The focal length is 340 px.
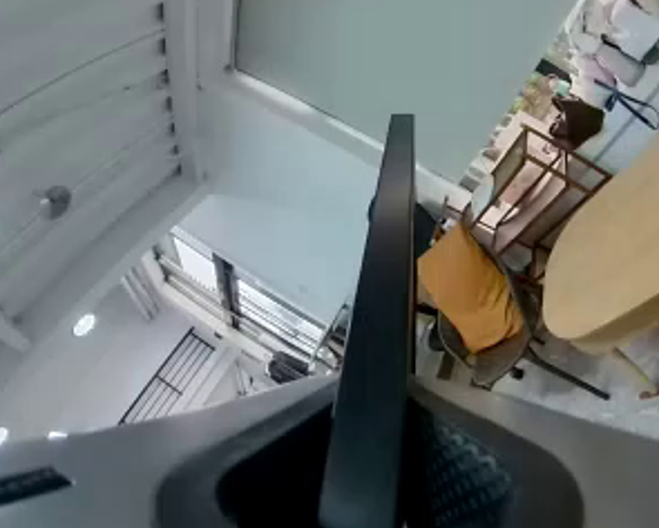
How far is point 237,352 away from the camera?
296.41 inches

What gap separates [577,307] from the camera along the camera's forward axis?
2.521 feet

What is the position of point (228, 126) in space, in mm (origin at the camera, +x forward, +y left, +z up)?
(2392, 778, 1010)

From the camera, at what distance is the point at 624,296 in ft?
1.985

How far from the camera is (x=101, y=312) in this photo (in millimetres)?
7151

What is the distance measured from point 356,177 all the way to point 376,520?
2183 millimetres

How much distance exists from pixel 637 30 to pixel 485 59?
0.746 m

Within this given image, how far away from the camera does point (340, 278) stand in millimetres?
3211

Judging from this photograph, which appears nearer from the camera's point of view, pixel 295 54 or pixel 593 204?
pixel 593 204

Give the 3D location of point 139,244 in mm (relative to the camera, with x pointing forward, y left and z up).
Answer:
(2632, 1546, 124)

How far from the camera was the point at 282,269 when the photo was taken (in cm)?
364.0

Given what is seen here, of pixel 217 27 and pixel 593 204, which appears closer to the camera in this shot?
pixel 593 204

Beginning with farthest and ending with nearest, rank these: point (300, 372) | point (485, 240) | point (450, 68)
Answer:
point (300, 372) → point (485, 240) → point (450, 68)

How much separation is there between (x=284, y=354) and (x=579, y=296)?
20.262 ft

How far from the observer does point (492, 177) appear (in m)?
1.530

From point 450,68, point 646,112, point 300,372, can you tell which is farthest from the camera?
point 300,372

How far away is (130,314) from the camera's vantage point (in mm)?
7377

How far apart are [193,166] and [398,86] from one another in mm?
1940

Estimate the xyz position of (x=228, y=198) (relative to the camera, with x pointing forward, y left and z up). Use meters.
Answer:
(3.113, 0.951, 0.601)

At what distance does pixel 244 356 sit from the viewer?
7.529 meters

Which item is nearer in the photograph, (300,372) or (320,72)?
(320,72)

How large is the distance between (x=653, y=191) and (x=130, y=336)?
8.591 meters

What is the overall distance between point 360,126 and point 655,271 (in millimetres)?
1891
